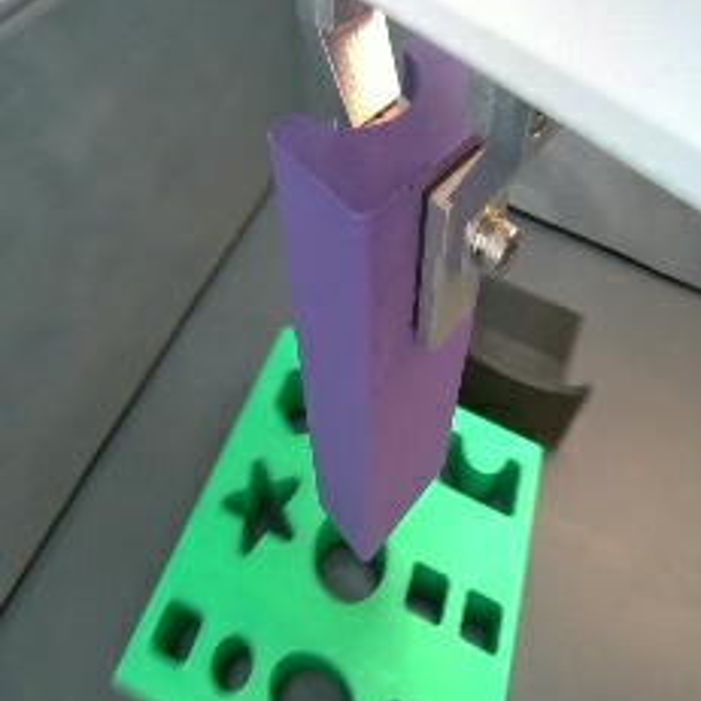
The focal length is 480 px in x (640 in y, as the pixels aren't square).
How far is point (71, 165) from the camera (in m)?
0.312
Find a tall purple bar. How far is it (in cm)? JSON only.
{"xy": [380, 402], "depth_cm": 16.2}
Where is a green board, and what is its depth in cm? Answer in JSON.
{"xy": [250, 608], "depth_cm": 30.9}
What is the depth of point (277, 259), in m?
0.512
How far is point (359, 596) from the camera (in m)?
0.365
